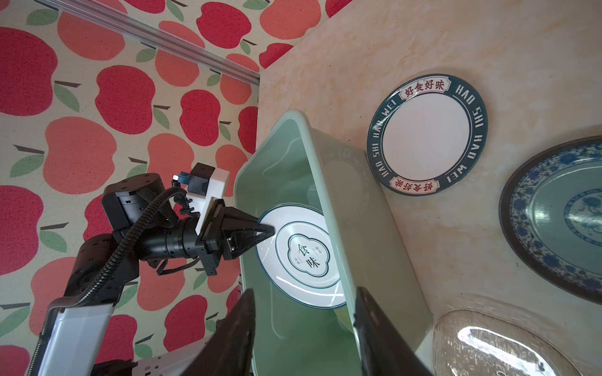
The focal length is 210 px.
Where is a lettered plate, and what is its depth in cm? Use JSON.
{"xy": [427, 133], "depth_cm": 34.3}
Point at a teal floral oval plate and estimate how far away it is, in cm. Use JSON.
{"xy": [550, 202], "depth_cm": 23.6}
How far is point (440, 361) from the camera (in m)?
0.305
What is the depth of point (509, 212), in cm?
25.5
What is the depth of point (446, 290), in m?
0.307
